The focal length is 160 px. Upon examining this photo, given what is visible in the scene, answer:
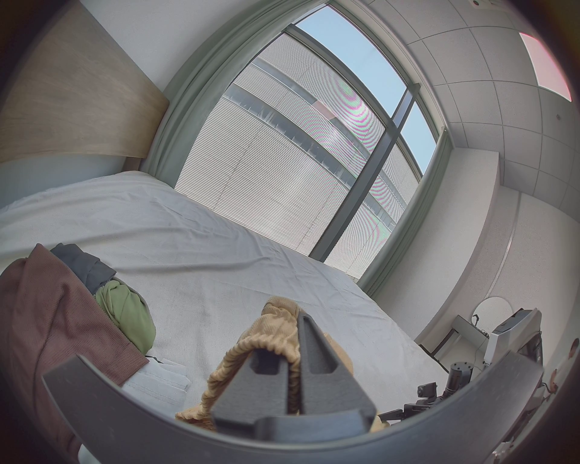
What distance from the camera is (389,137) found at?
1310 mm

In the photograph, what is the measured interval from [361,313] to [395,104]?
223.0cm

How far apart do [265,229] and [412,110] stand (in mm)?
2362

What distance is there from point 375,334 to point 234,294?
68.8 cm

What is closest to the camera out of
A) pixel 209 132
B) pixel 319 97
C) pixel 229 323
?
pixel 229 323

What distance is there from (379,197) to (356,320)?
1.37m

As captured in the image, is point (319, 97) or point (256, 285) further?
point (319, 97)

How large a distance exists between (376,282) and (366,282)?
0.19 meters

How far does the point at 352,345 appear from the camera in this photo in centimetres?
46.1

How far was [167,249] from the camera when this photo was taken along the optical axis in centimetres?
38.2

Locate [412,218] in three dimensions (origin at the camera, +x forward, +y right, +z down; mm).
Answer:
(1594, 1485, -174)

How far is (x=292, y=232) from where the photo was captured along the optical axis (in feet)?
4.62

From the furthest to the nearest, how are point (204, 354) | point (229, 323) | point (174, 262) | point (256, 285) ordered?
point (256, 285) → point (174, 262) → point (229, 323) → point (204, 354)

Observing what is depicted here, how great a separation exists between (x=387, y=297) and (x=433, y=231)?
3.376 feet

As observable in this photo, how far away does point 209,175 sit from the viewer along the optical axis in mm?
997

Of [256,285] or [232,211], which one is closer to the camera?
[256,285]

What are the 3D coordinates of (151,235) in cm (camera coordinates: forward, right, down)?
(37.6, -41.7, 0.9)

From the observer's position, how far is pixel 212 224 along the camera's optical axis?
75.6 cm

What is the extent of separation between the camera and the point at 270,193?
1.21m

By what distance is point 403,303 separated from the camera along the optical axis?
1.50 m

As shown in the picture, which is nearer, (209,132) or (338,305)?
(338,305)

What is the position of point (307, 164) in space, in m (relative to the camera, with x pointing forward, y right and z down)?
(1.241, 0.149, -0.566)

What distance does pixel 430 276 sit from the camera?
138.4 centimetres
